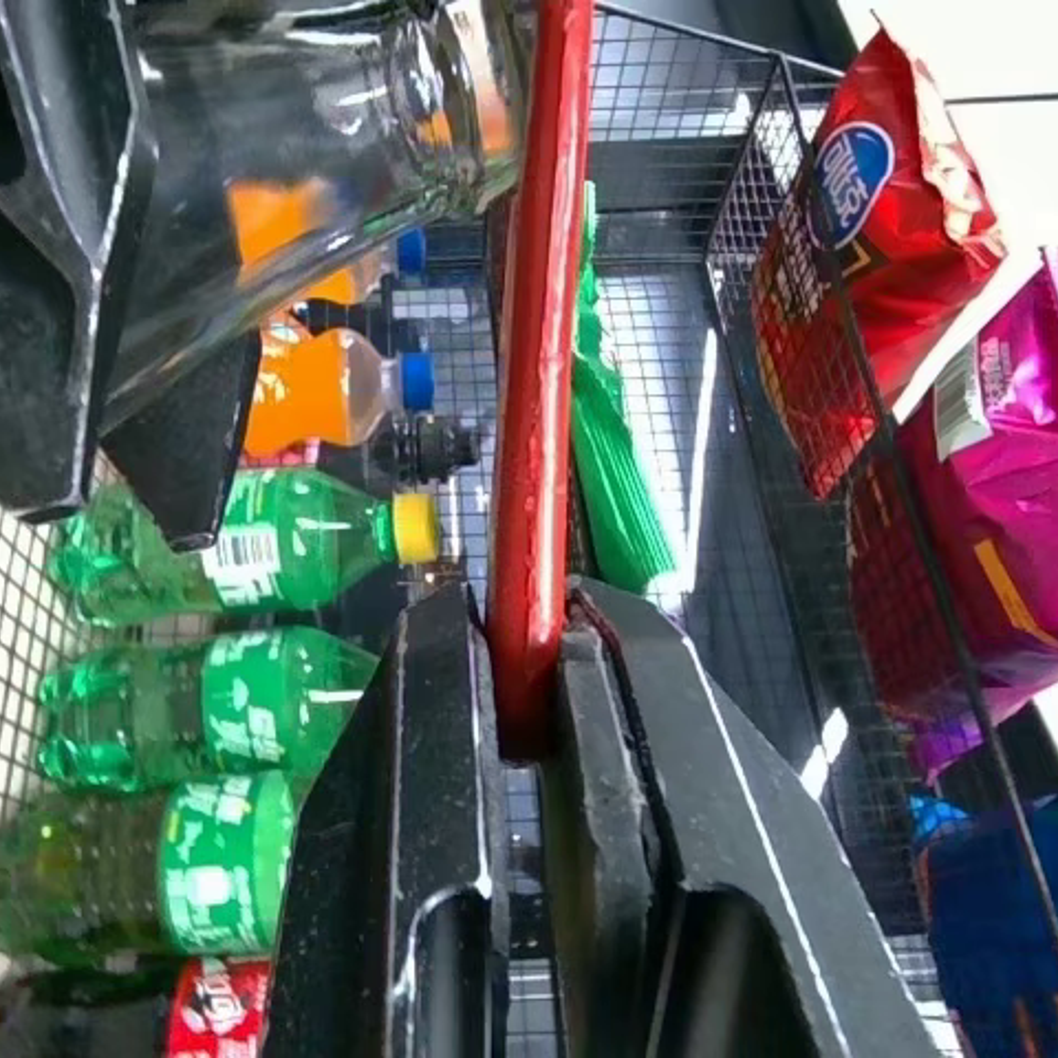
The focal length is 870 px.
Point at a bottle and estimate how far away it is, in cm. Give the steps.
Position in the image: (173, 871)
Edge pixels: (130, 796), (143, 955)
Apparent span = sqrt((143 - 130)^2 + (955 - 796)^2) = 160 px
Physical span: about 5.2 cm
Distance from the camera = focal length * physical span / apparent span = 870 * 5.2 / 160 = 28.3 cm
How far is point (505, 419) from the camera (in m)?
0.079
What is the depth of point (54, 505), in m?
0.063
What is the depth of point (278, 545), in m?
0.345
